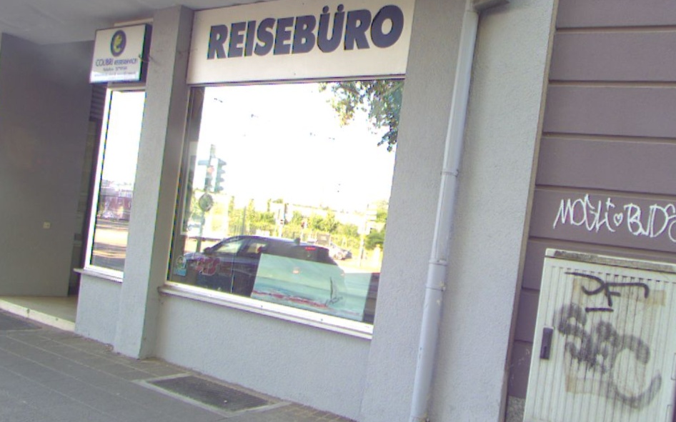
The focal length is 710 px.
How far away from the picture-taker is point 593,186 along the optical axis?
4.15 meters

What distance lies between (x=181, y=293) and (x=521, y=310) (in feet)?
10.9

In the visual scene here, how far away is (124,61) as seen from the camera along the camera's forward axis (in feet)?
23.4

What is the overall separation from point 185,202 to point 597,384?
4245 mm

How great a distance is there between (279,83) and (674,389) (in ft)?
12.5

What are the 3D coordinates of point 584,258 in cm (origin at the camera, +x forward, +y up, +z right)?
(381, -25, 136)

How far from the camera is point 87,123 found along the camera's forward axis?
9632 millimetres

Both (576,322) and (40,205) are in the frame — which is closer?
(576,322)

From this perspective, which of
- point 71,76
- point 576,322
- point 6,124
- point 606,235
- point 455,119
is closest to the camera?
point 576,322

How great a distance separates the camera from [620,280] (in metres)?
3.69

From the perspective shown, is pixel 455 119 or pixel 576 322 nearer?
pixel 576 322

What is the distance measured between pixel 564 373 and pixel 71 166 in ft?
24.8

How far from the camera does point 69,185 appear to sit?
9506 mm

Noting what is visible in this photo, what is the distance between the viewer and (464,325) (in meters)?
4.41

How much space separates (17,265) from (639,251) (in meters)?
7.67

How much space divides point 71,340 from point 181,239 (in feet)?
5.17

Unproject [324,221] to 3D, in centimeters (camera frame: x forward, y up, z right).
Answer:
(1010, -16, -18)

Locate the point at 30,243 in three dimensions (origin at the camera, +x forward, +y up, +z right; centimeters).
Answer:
(915, -40, -390)

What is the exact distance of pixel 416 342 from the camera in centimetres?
464

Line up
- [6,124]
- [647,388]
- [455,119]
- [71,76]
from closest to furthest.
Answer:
[647,388], [455,119], [6,124], [71,76]

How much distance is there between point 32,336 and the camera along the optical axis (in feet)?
23.7

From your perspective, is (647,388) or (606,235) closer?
(647,388)

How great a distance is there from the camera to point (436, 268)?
4.47 meters
